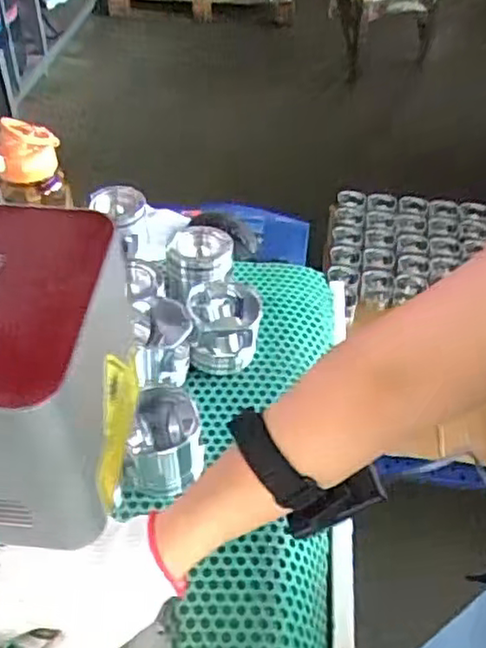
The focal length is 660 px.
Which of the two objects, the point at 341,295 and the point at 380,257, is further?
the point at 380,257

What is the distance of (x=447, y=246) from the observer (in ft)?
5.513

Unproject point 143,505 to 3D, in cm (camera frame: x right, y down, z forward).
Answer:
(-9.2, 16.8, 60.4)

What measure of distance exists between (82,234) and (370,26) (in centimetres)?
228.7

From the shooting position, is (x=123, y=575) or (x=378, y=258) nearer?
(x=123, y=575)

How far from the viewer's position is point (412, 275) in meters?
1.598

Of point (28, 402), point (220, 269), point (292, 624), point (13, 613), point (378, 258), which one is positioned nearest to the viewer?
point (28, 402)

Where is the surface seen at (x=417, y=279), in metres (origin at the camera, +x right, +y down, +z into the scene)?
(0.419, -0.107, 1.593)

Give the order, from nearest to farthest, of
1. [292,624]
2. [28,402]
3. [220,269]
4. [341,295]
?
1. [28,402]
2. [292,624]
3. [220,269]
4. [341,295]

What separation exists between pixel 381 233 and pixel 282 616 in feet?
4.356

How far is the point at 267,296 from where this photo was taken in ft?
2.615

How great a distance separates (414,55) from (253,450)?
98.80 inches

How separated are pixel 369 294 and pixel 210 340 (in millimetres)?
954

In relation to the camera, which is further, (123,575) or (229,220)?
(229,220)

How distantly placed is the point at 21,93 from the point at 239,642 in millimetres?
2503

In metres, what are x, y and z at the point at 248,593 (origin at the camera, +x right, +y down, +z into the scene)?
(0.005, 0.225, 0.545)

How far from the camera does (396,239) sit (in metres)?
1.710

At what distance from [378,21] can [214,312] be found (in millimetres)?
1913

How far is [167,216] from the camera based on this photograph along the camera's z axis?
920 mm

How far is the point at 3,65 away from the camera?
2.310 meters

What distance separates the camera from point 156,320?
0.692m

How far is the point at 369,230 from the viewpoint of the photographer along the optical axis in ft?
5.707

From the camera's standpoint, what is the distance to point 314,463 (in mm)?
411
